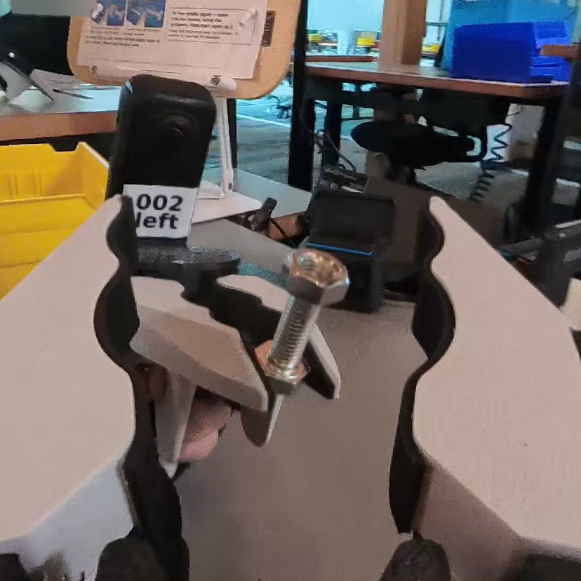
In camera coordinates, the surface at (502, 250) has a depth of 49.3cm.
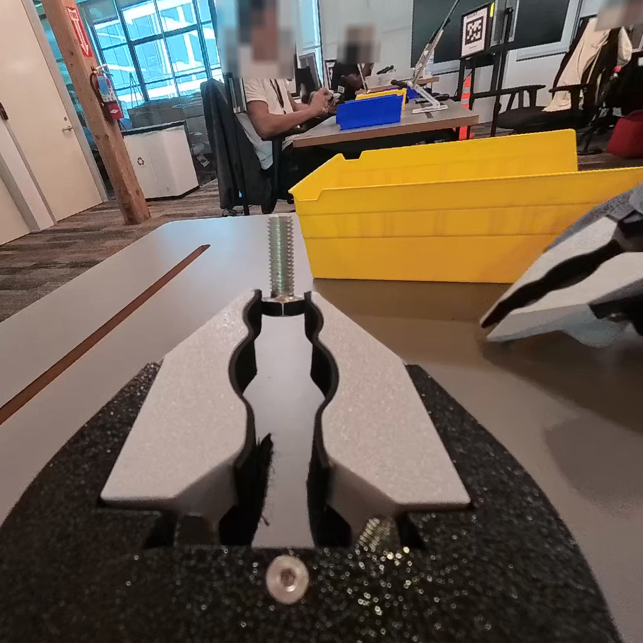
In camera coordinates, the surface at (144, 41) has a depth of 471.1cm.
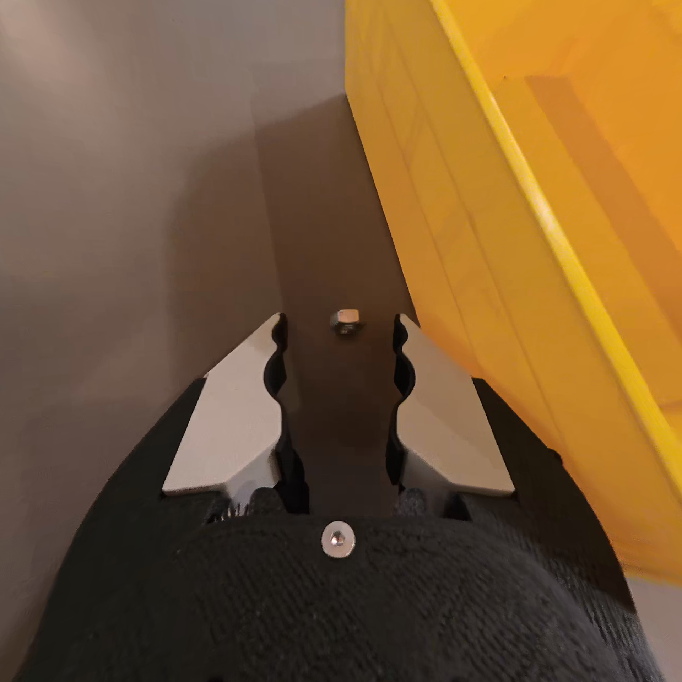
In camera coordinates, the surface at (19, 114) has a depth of 18.4cm.
